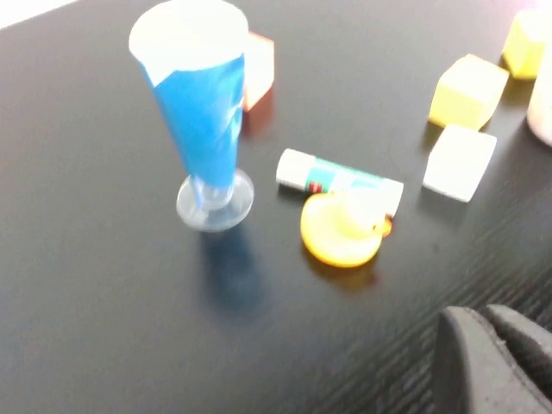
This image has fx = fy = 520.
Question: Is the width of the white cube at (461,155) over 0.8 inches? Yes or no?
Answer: yes

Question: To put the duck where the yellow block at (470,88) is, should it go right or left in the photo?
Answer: right

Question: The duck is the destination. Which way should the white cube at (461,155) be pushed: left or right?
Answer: left

